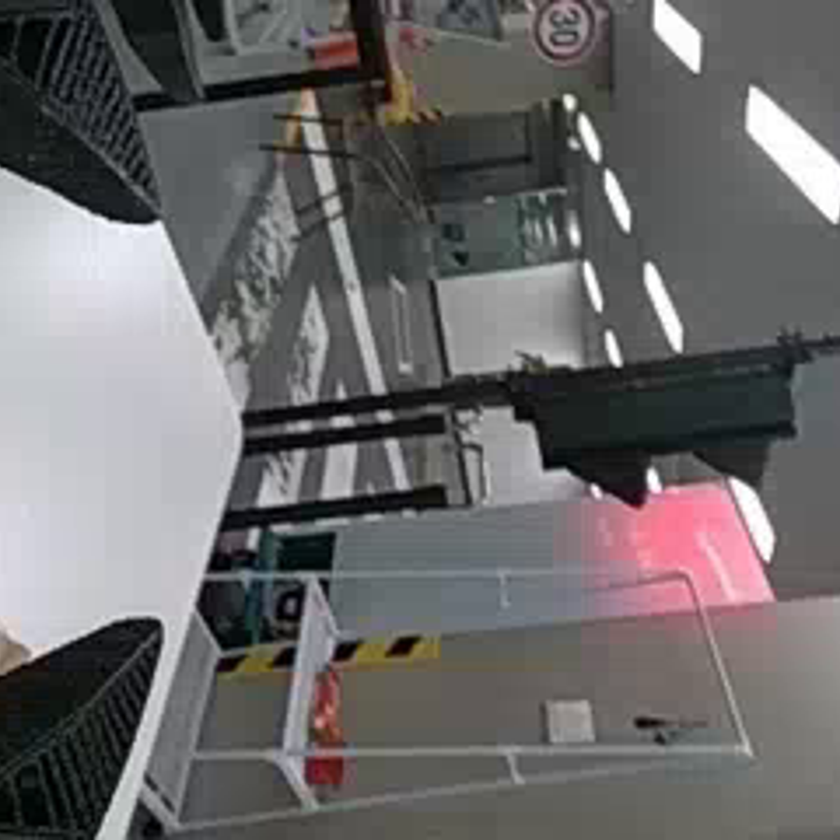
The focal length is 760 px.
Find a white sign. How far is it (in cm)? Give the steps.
Position in the image: (572, 36)
Edge pixels: (533, 33), (596, 33)
Apparent size = 596 − 533 = 63 px
True size ≈ 47.6 cm
Distance = focal length × true size / apparent size = 760 × 47.6 / 63 = 574.2 cm
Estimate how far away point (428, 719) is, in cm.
221.7
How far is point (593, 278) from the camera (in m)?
7.86
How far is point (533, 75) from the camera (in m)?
5.88
